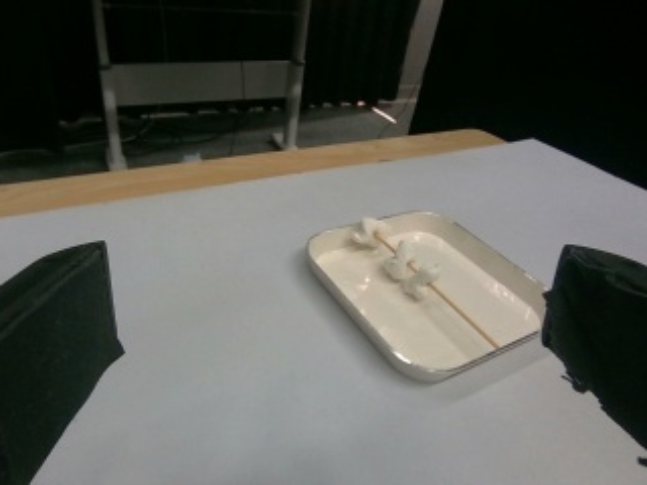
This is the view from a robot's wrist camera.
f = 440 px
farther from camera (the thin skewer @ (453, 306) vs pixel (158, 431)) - The thin skewer @ (453, 306)
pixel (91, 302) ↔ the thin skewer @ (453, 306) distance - 29 cm
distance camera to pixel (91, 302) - 8 cm
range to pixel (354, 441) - 23 cm
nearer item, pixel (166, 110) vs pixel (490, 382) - Pixel (490, 382)
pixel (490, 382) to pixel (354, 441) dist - 10 cm
